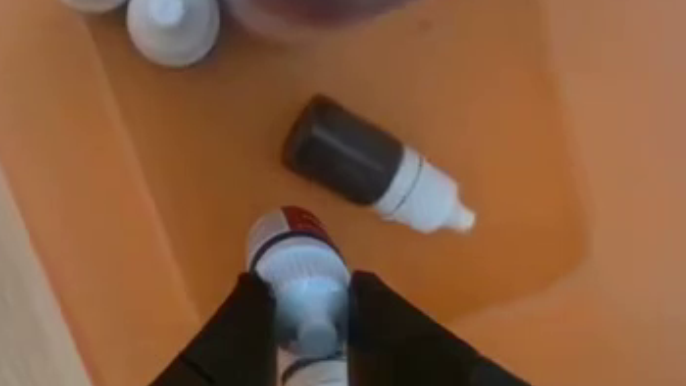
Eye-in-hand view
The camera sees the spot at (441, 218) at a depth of 15.6 centimeters.
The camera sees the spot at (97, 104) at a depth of 14.6 centimeters.
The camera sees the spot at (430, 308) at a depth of 17.5 centimeters.
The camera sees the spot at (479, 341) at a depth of 18.0 centimeters.
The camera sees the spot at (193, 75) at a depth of 15.0 centimeters.
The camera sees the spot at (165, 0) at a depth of 10.6 centimeters.
